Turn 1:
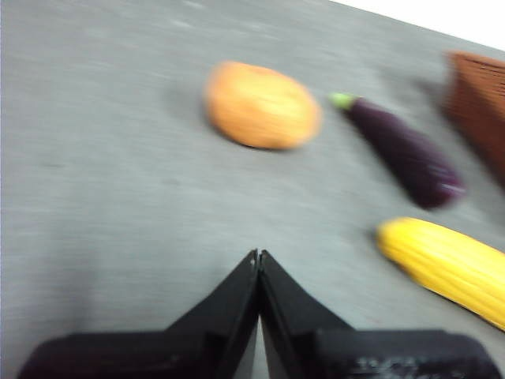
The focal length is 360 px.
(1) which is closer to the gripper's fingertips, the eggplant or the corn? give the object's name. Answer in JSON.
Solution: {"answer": "corn"}
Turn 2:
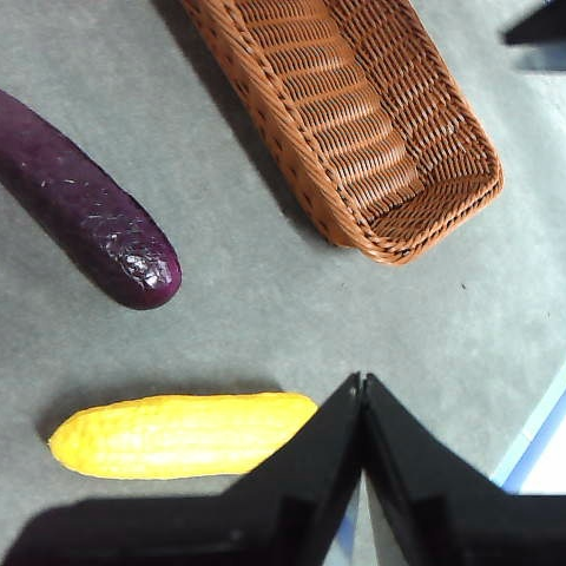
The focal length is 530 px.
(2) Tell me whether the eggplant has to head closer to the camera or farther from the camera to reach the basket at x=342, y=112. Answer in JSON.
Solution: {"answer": "farther"}
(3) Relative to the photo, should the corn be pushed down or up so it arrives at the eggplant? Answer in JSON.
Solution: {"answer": "up"}
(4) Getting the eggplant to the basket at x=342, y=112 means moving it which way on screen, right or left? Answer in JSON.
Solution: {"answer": "right"}
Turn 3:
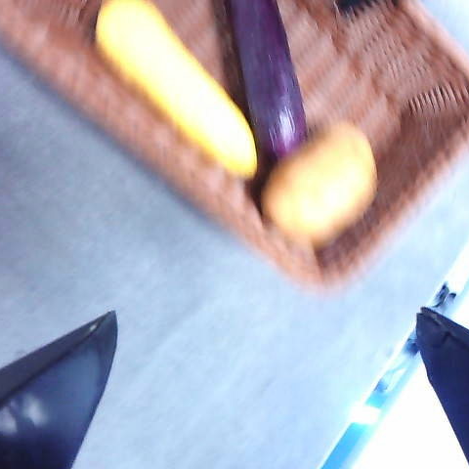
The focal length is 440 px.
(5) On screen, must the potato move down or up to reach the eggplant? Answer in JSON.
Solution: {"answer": "up"}
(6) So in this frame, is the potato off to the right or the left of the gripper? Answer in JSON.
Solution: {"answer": "right"}
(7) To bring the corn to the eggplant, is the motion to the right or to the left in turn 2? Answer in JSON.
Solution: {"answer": "left"}
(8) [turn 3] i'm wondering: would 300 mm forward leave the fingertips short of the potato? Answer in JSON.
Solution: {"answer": false}
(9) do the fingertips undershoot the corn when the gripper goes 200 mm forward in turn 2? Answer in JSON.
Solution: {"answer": false}
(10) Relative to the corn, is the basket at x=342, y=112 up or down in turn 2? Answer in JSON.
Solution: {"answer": "up"}
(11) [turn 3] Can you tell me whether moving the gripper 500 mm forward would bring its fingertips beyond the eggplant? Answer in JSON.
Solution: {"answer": true}
